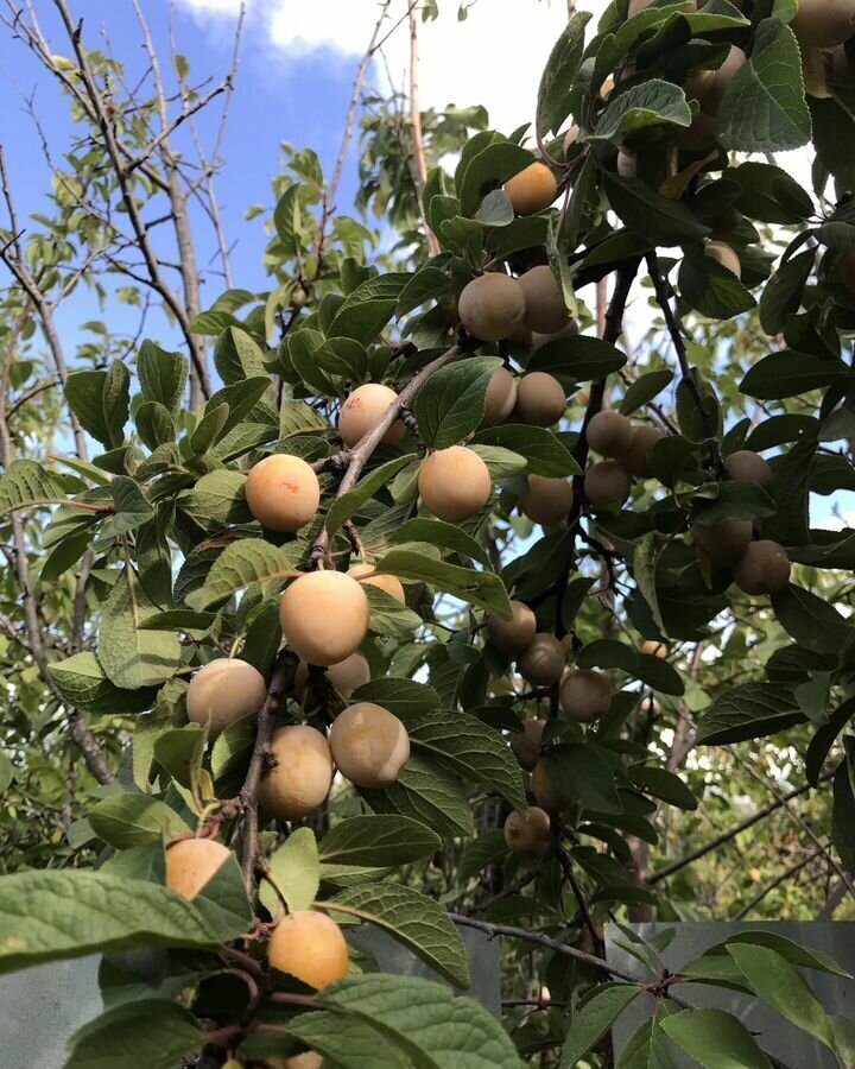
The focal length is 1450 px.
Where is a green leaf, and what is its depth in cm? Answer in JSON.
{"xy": [411, 925], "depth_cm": 45.7}
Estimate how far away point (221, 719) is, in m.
0.49
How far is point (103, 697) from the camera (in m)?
0.57
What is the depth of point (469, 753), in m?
0.53
